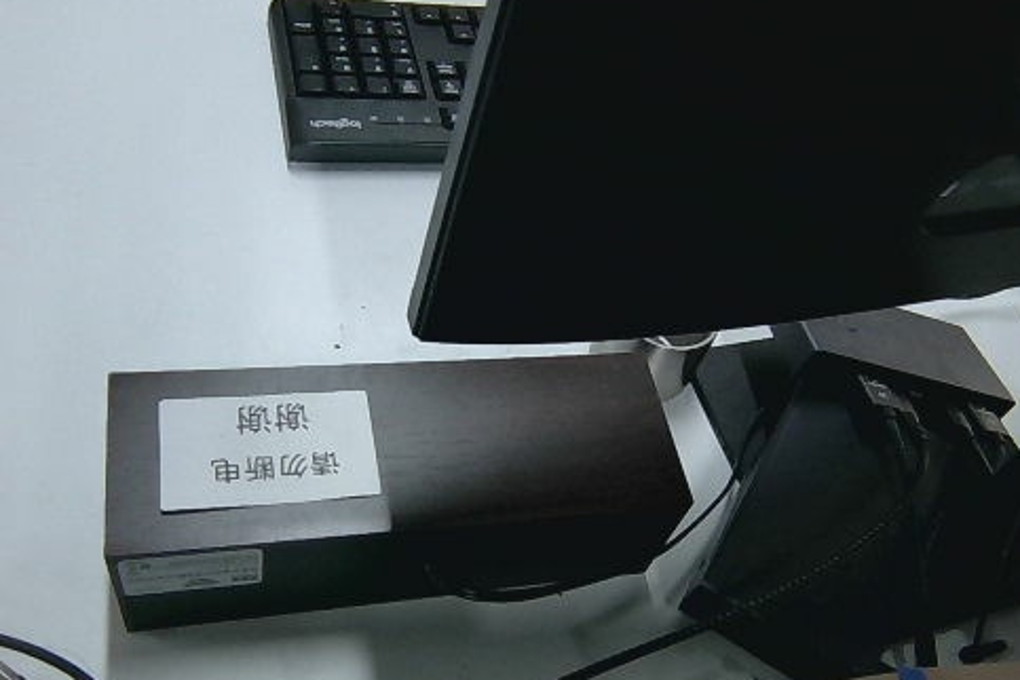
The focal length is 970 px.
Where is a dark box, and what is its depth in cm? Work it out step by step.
Position in the image: (395, 486)
Opposite edges: (106, 502), (684, 481)
Size in the image = √((684 − 106)² + (502 − 481)²) = 578 px
True size ≈ 22.5 cm
Distance = focal length × true size / size in the image = 970 × 22.5 / 578 = 37.8 cm
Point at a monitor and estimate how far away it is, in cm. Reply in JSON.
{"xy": [816, 110], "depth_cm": 28.7}
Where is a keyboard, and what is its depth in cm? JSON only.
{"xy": [374, 45], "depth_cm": 61.2}
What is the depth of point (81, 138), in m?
0.534
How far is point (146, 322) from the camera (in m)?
0.476
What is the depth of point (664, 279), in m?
0.342
